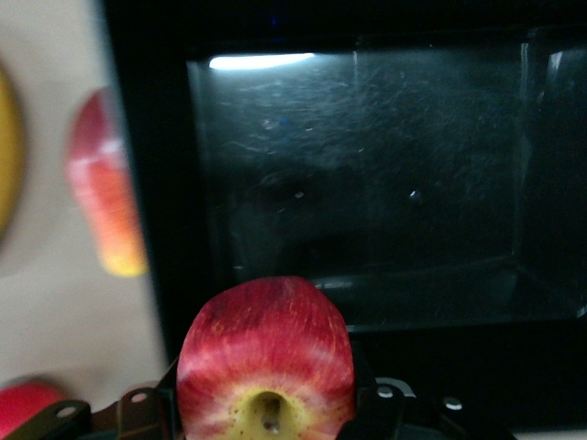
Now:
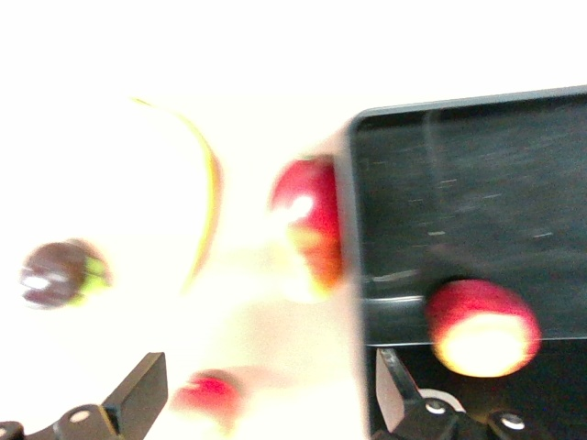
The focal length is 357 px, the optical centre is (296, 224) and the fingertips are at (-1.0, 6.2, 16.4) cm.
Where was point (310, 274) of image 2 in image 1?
[116, 230]
